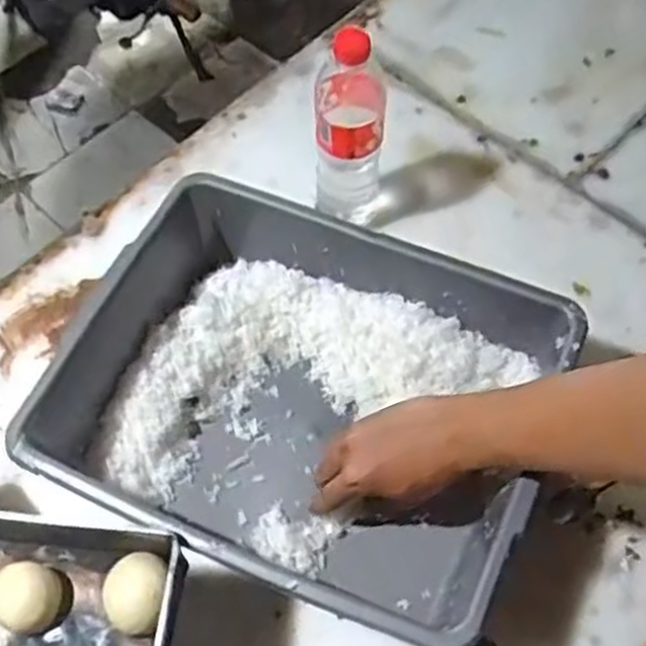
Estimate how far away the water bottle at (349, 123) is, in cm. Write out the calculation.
Edges: (349, 25), (349, 221)
Physical size ≈ 18.8 cm
Apparent size = 221 - 25 = 196 px
Focal length ≈ 770 px
Distance = focal length × physical size / apparent size = 770 × 18.8 / 196 = 73.9 cm
